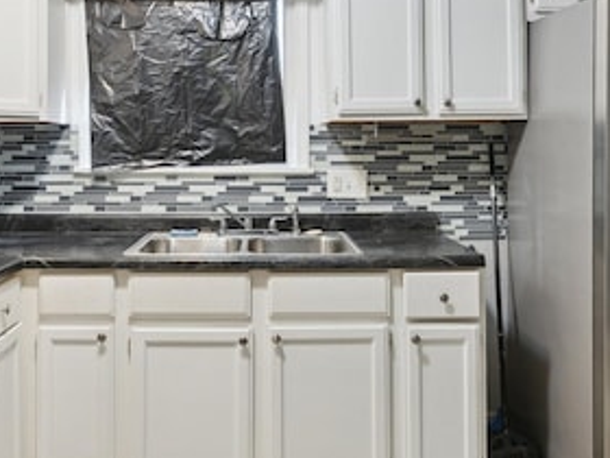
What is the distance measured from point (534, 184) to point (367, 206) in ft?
2.18

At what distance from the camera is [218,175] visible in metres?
3.39

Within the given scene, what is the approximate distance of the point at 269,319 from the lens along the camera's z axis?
2.75m

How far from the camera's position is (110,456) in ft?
8.99

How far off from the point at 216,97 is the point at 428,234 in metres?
0.98

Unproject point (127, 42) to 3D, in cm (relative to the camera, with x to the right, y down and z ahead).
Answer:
(-69, -72, 334)

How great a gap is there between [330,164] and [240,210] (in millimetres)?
397

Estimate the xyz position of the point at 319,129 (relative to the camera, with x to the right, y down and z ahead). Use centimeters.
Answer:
(5, -39, 344)

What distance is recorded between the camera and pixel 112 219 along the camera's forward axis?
3354mm

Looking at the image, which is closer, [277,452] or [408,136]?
[277,452]

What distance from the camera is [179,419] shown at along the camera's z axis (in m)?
2.74

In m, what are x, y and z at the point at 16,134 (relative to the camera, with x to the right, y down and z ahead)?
(-1.13, -0.37, 3.35)

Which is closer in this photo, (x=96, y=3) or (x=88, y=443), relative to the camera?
(x=88, y=443)

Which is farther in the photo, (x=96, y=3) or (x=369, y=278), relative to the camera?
(x=96, y=3)

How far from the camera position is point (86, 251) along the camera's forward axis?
287 cm

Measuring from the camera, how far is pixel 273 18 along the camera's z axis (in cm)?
338

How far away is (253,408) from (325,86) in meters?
1.30

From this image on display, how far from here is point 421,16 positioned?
3090mm

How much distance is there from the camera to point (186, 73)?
3360 mm

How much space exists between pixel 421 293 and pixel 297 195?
839 mm

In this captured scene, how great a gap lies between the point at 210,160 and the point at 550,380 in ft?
4.90
